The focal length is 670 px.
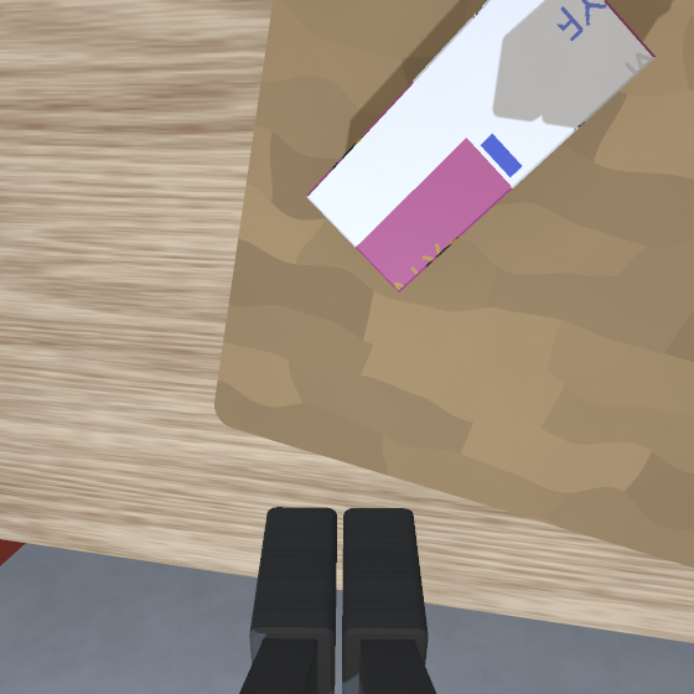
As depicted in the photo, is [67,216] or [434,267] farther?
[67,216]

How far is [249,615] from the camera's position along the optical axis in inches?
28.63

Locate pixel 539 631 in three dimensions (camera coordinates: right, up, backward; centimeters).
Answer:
(20.2, -29.9, -70.4)

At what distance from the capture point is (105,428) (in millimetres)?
350

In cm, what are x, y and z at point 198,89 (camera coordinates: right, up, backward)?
(-6.2, 10.8, -28.2)

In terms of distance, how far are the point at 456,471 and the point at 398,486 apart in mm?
30

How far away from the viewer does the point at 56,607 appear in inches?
29.08

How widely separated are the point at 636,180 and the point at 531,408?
10.3cm

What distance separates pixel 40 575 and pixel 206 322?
2.047 feet

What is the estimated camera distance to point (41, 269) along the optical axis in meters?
0.327

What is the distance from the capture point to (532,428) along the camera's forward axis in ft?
0.974

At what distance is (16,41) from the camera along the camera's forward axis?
292 mm

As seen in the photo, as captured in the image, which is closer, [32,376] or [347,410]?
[347,410]

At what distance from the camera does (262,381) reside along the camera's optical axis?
31.9 centimetres

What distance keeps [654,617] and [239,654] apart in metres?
0.475

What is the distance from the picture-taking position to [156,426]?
0.343 m

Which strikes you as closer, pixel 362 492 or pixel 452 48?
pixel 452 48

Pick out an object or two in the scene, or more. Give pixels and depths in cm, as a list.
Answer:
- box [475, 127]: 21.1 cm
